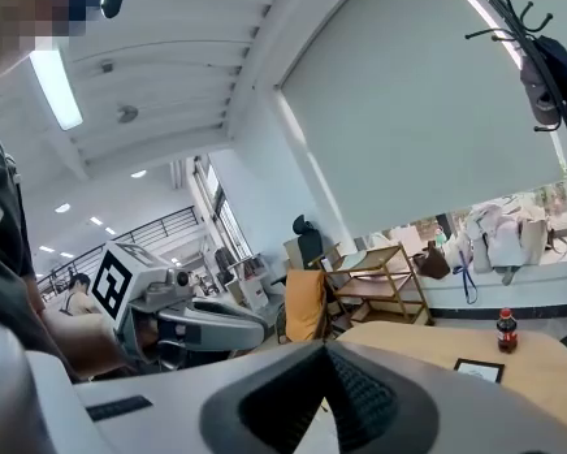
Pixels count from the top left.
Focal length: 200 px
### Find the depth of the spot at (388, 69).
1.042 metres

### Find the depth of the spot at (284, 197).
2.273 metres

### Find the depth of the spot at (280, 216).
2.499 metres

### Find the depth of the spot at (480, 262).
0.744 metres

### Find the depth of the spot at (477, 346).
0.369 metres

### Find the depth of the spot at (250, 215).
3.275 metres

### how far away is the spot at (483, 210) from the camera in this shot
0.754 metres

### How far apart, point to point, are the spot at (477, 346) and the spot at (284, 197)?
2.128 metres

